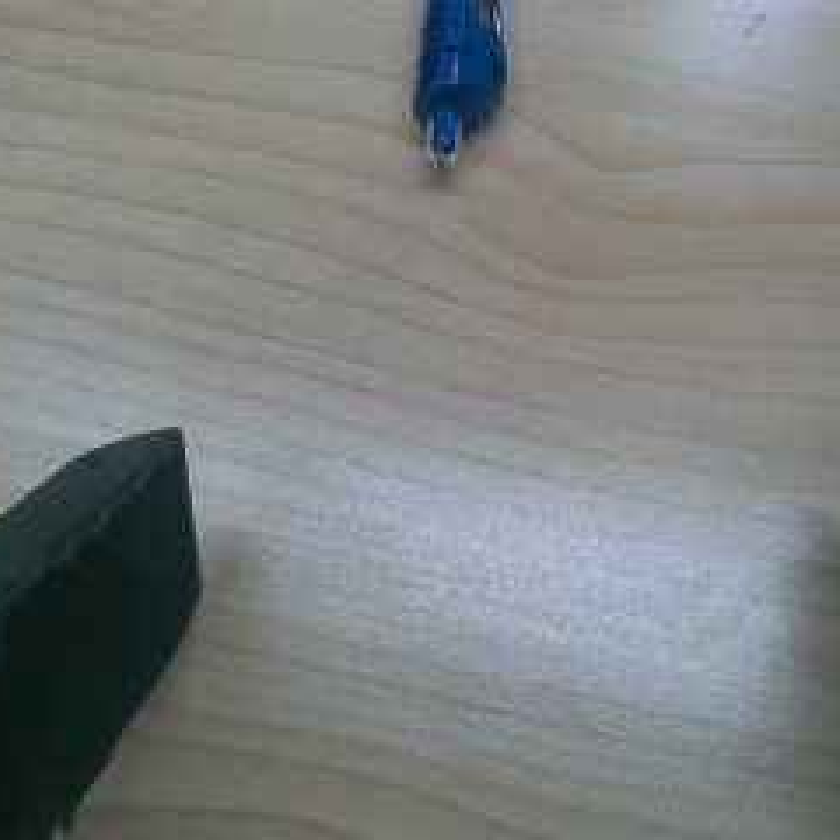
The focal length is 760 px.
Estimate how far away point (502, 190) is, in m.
0.132
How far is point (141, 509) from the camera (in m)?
0.072
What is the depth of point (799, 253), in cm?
12.6
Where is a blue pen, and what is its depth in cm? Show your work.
Location: (463, 57)
Opposite edges: (418, 84), (505, 84)
Size in pixels = 505 − 418 = 87 px
True size ≈ 1.5 cm
Depth = focal length × true size / size in pixels = 760 × 1.5 / 87 = 13.1 cm
